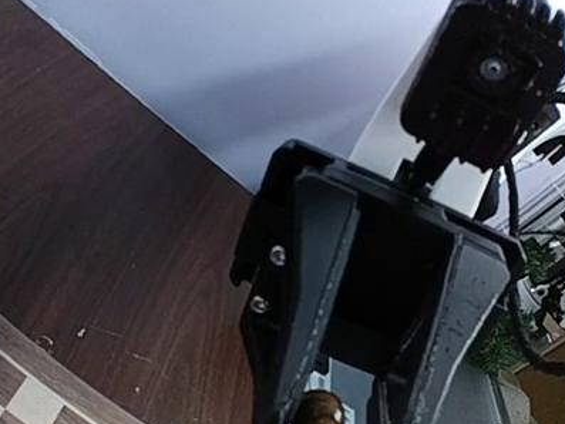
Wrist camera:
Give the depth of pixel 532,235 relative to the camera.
72.6cm.
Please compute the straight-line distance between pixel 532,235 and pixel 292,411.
75.1cm.
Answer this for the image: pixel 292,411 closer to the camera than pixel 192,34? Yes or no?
Yes.
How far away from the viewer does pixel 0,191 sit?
37.9cm.
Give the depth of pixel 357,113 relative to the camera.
67.9cm.
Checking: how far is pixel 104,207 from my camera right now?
46.7cm.
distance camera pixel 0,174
39.0cm.
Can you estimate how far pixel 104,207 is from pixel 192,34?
30.7cm.
